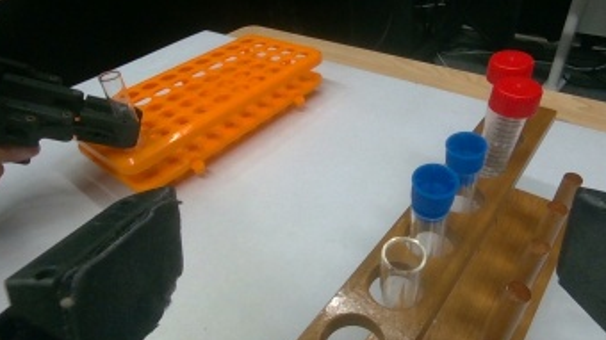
### To get to the blue cap at (434,178), what vertical direction in the photo does the red cap at (517,91) need to move in?
down

### Compared with 40 mm, is the red cap at (517,91) narrower?
Yep.

### is the blue cap at (434,178) more than 30 mm across
Nope.

